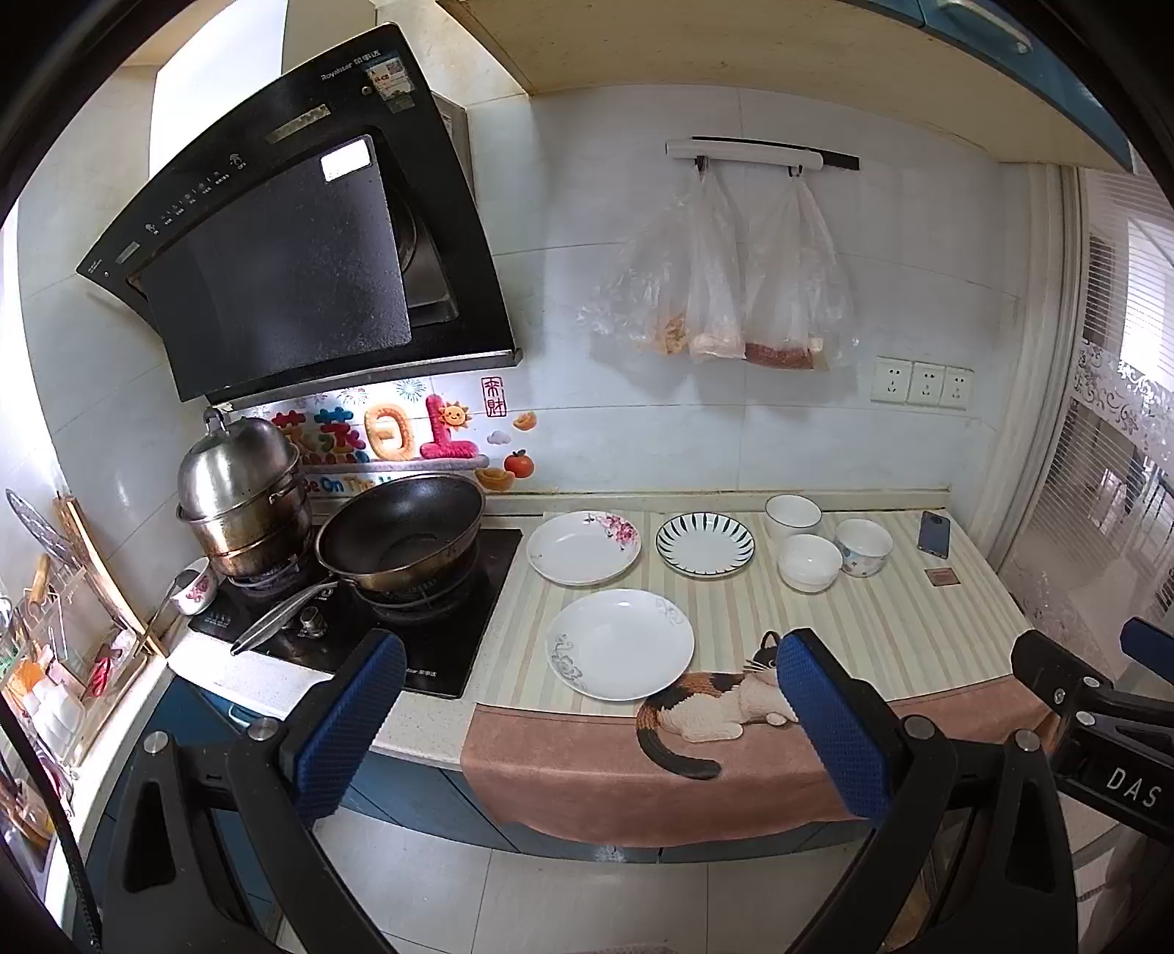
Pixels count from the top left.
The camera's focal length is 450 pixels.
Q1. With x counting up from the image's left edge, would assigning the phone's x to the black wok by mistake give an x that is too small or too large?
A1. too large

Q2. Would a block dropped immediately to the image-left of the black wok crowd the space between the black wok and the small brown card seen at (x=942, y=577)?
A2. no

Q3. To get the small brown card seen at (x=942, y=577) more centred, should the arm rotate the camera a bit left?
A3. no

